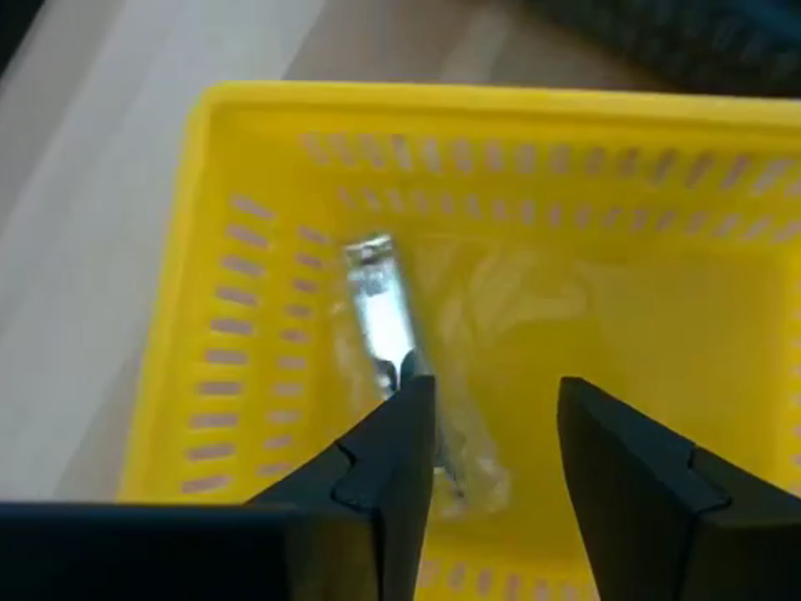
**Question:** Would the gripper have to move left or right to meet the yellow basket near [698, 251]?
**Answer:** right

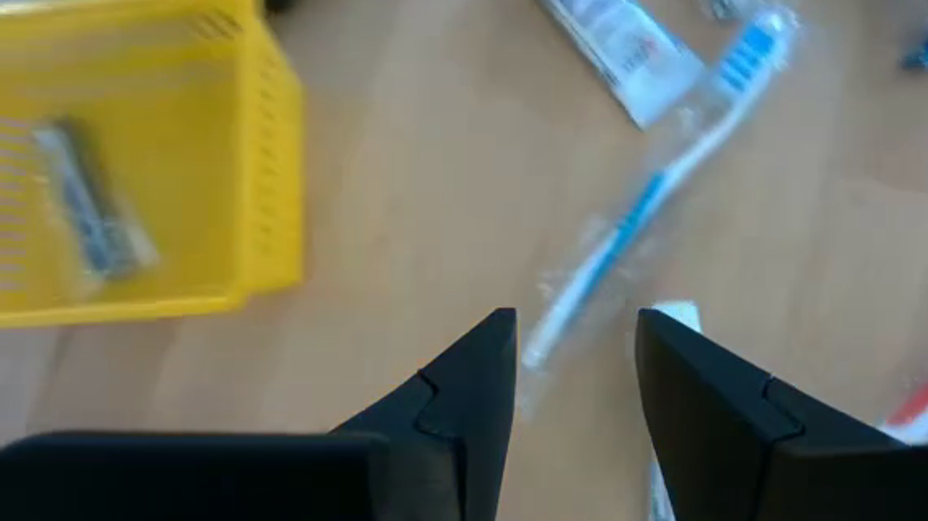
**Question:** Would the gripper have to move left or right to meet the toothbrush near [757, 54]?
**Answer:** right

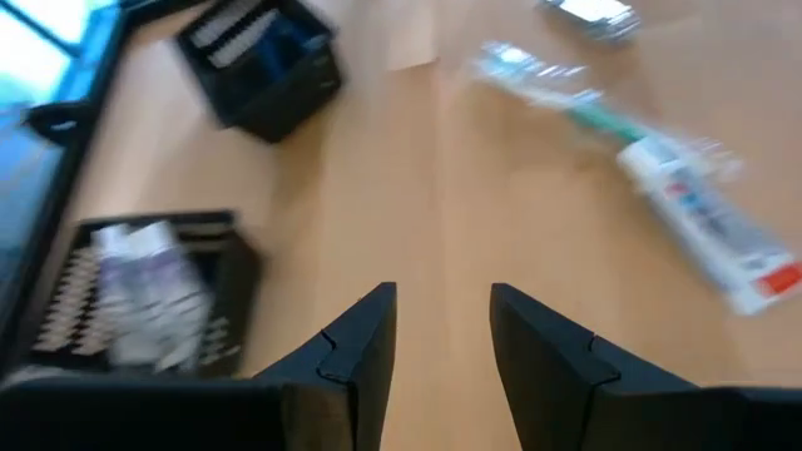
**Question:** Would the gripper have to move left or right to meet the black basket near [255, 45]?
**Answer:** left

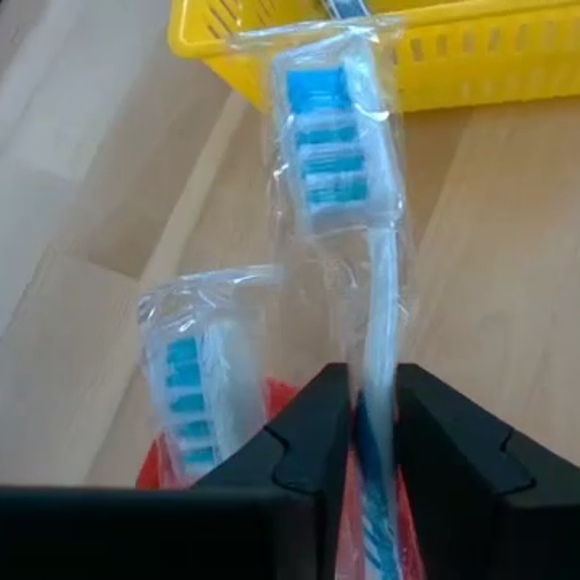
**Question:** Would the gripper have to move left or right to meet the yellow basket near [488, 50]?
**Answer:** right

